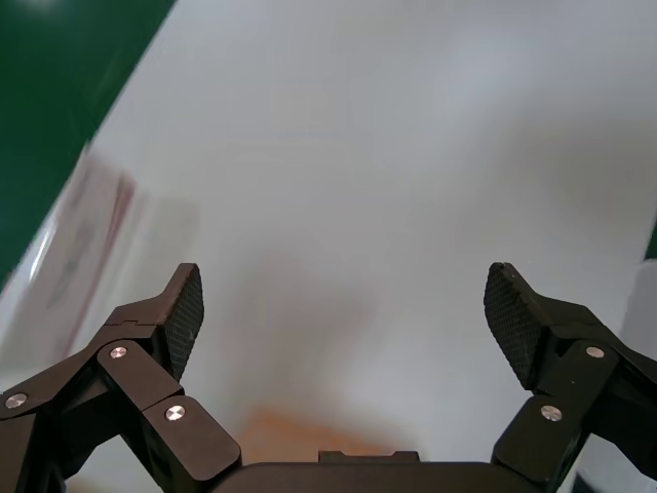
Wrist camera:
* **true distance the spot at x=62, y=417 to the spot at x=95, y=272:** 22.1 cm.
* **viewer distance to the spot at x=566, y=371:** 9.8 cm.
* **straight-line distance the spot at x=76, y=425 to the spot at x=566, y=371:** 10.8 cm.
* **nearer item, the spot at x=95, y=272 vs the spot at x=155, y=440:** The spot at x=155, y=440.
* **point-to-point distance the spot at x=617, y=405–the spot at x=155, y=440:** 9.9 cm.
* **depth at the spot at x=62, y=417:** 9.2 cm.
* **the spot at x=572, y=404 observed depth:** 8.8 cm.
